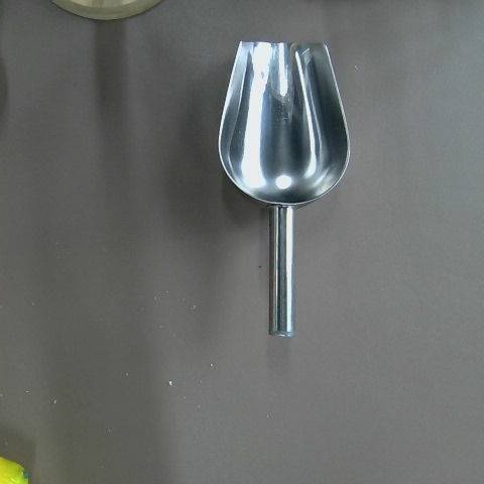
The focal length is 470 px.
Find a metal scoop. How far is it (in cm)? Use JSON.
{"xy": [282, 133], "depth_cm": 36.3}
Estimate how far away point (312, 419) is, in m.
0.380
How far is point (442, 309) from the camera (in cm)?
37.8
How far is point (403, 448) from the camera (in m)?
0.376
